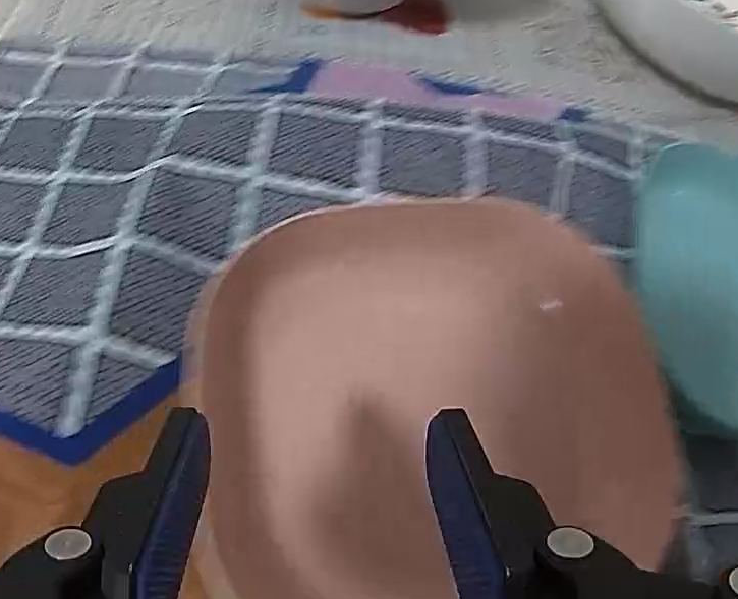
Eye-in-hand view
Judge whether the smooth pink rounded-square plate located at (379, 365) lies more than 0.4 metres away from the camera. no
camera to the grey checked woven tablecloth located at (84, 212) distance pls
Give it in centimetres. about 22 centimetres
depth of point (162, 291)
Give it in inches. about 8 inches
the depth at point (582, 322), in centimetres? about 20 centimetres
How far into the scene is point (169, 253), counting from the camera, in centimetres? about 21 centimetres
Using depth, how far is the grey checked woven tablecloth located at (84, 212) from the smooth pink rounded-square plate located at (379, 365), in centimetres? about 12 centimetres
